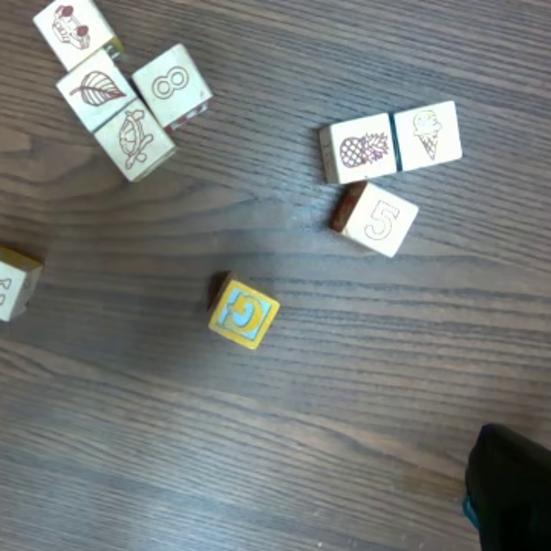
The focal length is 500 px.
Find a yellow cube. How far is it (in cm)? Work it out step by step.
Pixel: (247, 308)
Edge pixels: (216, 299), (268, 328)
Apparent size = sqrt((268 - 216)^2 + (328 - 299)^2) = 60 px
Actual size: about 3.2 cm
Depth = focal length * actual size / apparent size = 500 * 3.2 / 60 = 26.7 cm
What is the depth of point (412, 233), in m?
0.286
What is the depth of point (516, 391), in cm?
30.0
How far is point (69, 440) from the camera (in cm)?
31.4
